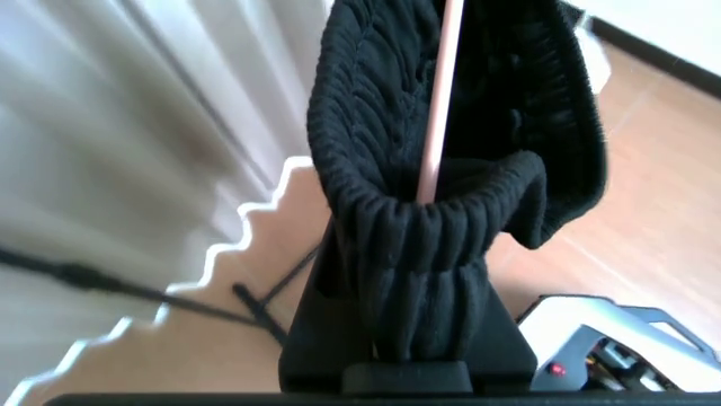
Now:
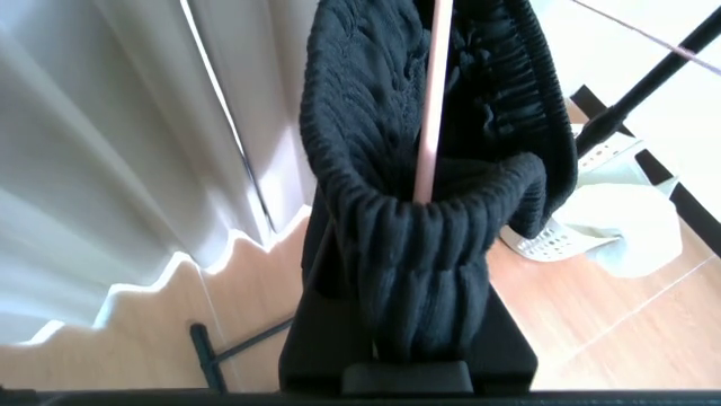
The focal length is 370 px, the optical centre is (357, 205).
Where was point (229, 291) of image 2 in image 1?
[253, 250]
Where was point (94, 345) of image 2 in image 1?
[160, 326]
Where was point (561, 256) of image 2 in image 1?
hidden
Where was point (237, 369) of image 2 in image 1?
[280, 305]
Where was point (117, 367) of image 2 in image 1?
[185, 336]
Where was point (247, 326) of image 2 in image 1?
[277, 272]
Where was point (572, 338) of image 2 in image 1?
hidden
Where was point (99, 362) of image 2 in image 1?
[169, 337]
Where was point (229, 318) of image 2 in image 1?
[260, 271]
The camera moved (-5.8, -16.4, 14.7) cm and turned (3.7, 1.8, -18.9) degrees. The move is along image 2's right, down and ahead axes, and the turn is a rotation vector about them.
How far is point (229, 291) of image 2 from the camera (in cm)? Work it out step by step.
Same point in image 1: (253, 250)
Lens distortion: small
With the camera's turn undone = (253, 250) rotated by (-3.7, -1.8, 18.9) degrees = (227, 236)
Parallax in y = 236 − 291 = -55 px
Pixels from centre = 236 − 205 = 31 px
Depth = (focal length × move down − pixels from centre × move ahead) / parallax = (370 × (-16.4) − 31 × 14.7) / (-55) = (-6068 − 455.7) / (-55) = -6523.7 / (-55) = 118.6 cm
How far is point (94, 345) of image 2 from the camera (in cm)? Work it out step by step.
Same point in image 1: (160, 326)
Lens distortion: small
With the camera's turn undone = (160, 326) rotated by (-3.7, -1.8, 18.9) degrees = (107, 279)
Parallax in y = 279 − 345 = -66 px
Pixels from centre = 279 − 205 = 74 px
Depth = (focal length × move down − pixels from centre × move ahead) / parallax = (370 × (-16.4) − 74 × 14.7) / (-66) = (-6068 − 1087.8) / (-66) = -7155.8 / (-66) = 108.4 cm
